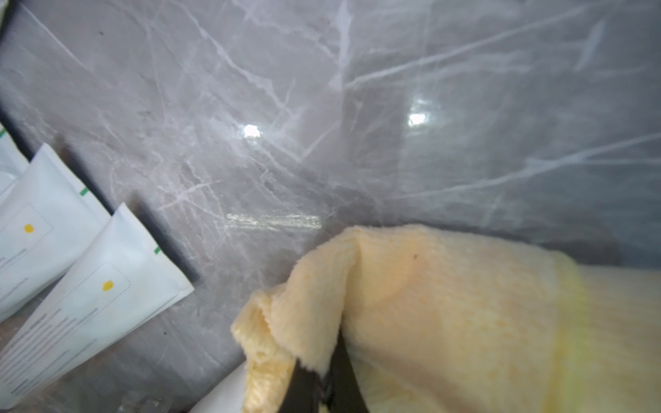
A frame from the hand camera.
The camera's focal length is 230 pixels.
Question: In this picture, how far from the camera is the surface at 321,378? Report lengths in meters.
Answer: It's about 0.068 m away.

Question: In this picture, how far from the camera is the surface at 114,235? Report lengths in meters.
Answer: It's about 0.109 m away.

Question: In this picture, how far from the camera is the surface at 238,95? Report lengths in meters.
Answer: It's about 0.087 m away.

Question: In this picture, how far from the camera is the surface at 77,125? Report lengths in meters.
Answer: It's about 0.109 m away.

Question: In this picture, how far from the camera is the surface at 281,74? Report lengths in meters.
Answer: It's about 0.081 m away.

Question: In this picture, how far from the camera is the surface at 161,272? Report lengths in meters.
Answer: It's about 0.111 m away.

